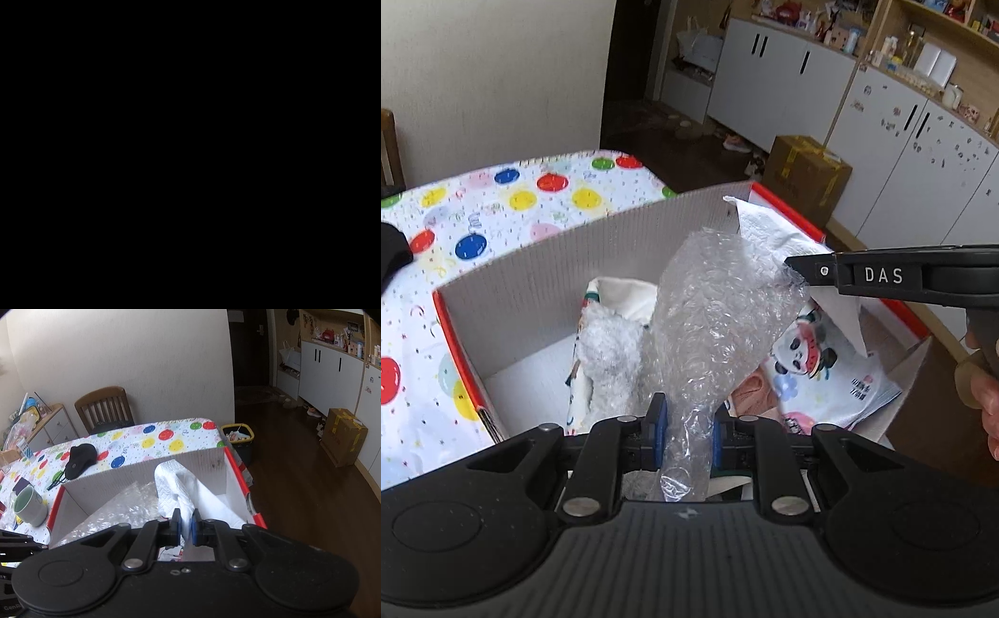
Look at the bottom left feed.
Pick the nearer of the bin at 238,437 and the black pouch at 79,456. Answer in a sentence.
Of the bin at 238,437 and the black pouch at 79,456, the shallower in depth is the black pouch.

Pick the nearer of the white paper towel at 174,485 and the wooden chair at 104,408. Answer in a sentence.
Of the white paper towel at 174,485 and the wooden chair at 104,408, the shallower in depth is the white paper towel.

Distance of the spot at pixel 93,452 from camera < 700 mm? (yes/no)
Yes

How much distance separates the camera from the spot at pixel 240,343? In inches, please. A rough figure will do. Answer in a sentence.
Looking through the camera, the spot at pixel 240,343 is about 80 in away.

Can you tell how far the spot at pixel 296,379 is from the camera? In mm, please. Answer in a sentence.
In camera coordinates, the spot at pixel 296,379 has a depth of 1807 mm.

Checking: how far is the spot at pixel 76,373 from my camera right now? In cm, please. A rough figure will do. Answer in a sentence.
The camera sees the spot at pixel 76,373 at a depth of 92 cm.

